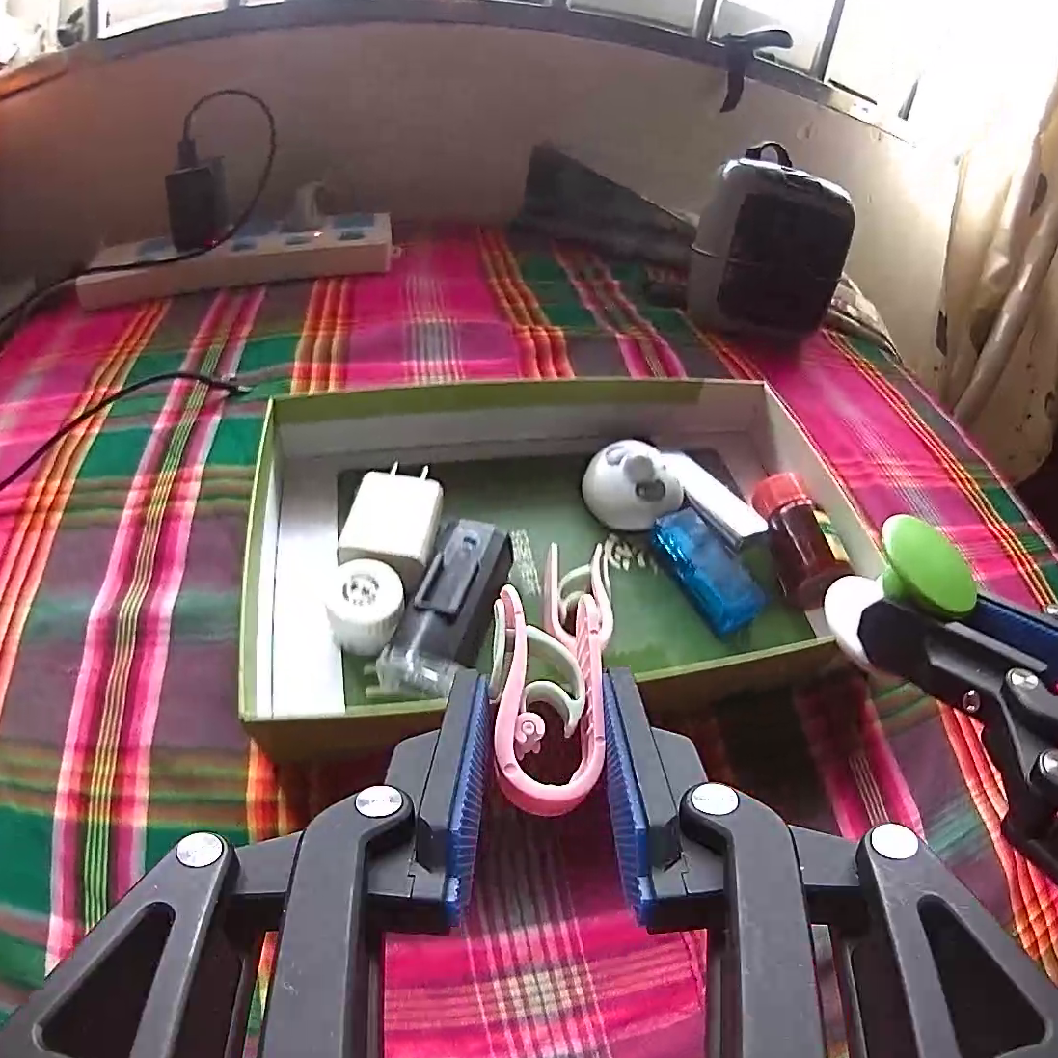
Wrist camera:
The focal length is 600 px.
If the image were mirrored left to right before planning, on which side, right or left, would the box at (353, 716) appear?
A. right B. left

A

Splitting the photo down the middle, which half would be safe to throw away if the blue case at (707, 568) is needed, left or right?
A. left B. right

A

